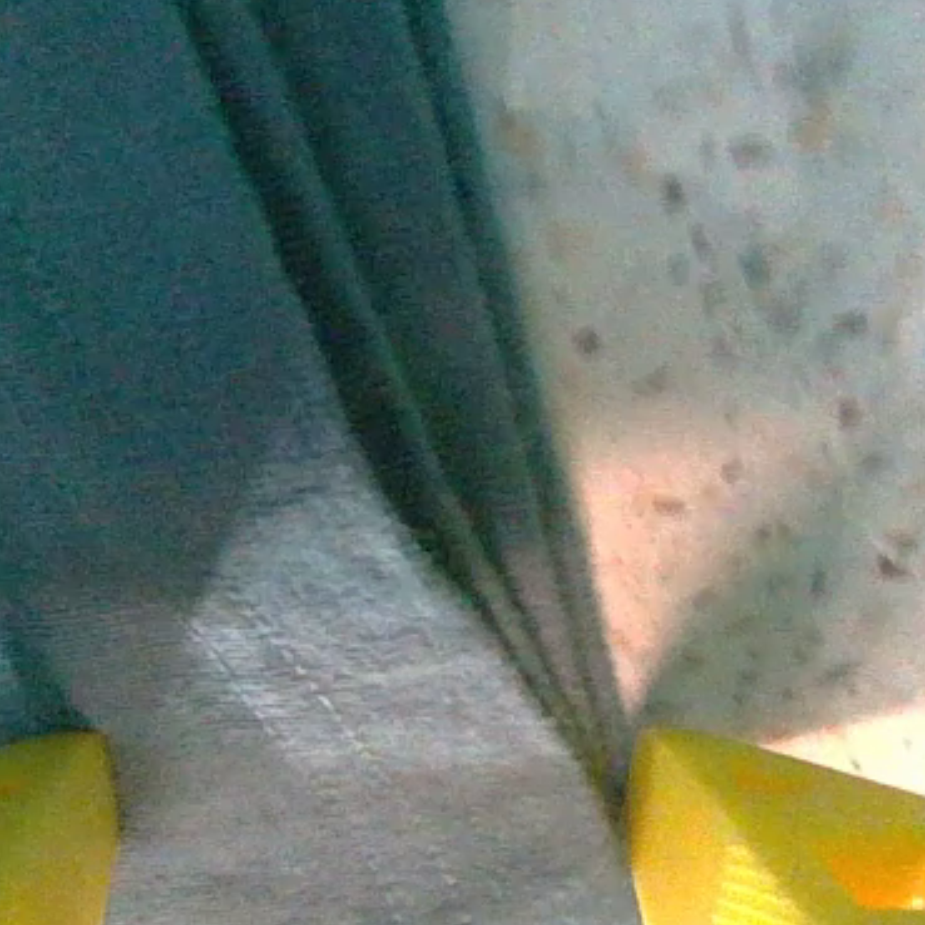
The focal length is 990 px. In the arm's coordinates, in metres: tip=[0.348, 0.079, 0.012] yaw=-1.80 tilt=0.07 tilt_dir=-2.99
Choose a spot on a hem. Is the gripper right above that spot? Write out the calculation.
Hem: at (377, 632)
Where the gripper would land: (369, 775)
Gap right in the image ≈ 0.001 m
Gap up in the image ≈ 0.019 m
Image right, in the arm's axes = (cos(yaw), sin(yaw)) = (cos(-1.80), sin(-1.80)) = (-0.227, -0.974)
Image up, in the arm's axes = (-sin(yaw), cos(yaw)) = (0.974, -0.227)
Move = gap right * image right + gap up * image up = 0.001 * (-0.227, -0.974) + 0.019 * (0.974, -0.227) = (0.018, -0.005) m
Goal = tip + move = (0.348, 0.079) + (0.018, -0.005) = (0.366, 0.074) m
Length of the move = sqrt(0.018^2 + (-0.005)^2) = 0.019 m
Lined up (within 0.02 m)? 0.019 < 0.02, so yes
